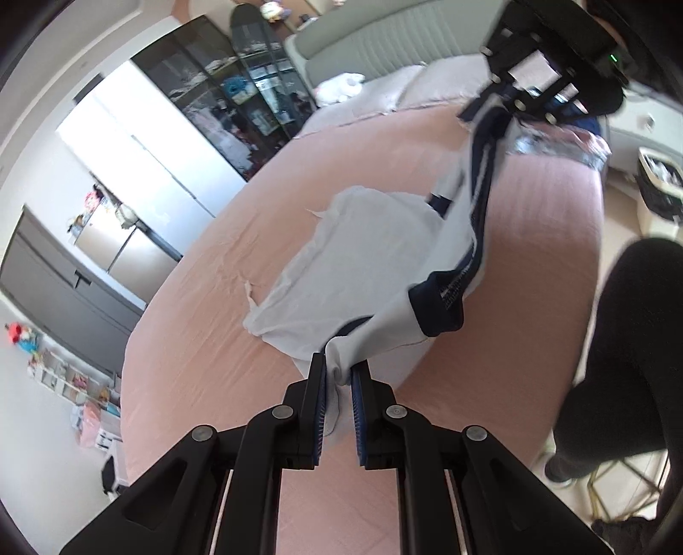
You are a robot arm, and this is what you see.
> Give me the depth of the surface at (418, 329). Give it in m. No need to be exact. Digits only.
0.12
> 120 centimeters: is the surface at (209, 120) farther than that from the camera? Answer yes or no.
yes
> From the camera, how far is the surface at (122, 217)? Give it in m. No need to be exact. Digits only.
1.33
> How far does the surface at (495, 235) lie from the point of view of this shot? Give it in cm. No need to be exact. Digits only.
31
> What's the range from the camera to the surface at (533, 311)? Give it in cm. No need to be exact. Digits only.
23
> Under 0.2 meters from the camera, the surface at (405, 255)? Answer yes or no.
no
